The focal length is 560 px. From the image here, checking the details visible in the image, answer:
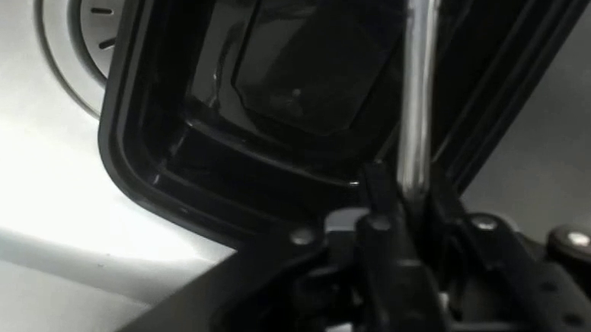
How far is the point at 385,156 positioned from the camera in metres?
0.27

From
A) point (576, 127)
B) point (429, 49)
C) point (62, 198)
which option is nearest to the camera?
point (429, 49)

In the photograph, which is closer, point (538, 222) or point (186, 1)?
point (186, 1)

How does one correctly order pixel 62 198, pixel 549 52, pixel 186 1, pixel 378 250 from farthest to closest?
pixel 62 198
pixel 186 1
pixel 549 52
pixel 378 250

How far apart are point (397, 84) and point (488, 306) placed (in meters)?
0.16

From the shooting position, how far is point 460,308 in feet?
0.43

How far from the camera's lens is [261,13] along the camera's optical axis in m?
0.24

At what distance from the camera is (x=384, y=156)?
0.27m

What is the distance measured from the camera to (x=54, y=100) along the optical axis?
10.83 inches

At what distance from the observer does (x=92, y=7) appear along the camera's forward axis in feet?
0.83

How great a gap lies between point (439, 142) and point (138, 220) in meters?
0.17

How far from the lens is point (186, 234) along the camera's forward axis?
30.7cm

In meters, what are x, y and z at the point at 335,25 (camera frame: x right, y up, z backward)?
(0.018, 0.062, -0.242)

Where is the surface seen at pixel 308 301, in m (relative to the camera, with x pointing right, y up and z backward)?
(0.003, -0.029, -0.122)

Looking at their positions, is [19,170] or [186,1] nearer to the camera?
[186,1]

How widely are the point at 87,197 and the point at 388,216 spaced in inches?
8.38

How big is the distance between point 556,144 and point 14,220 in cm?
27.8

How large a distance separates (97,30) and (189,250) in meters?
0.13

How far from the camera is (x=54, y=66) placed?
0.874 ft

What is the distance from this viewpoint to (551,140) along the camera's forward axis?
0.26 meters

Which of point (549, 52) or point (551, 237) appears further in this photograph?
point (549, 52)

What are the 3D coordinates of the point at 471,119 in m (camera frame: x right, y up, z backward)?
(0.070, 0.019, -0.220)

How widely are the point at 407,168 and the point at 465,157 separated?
0.08m
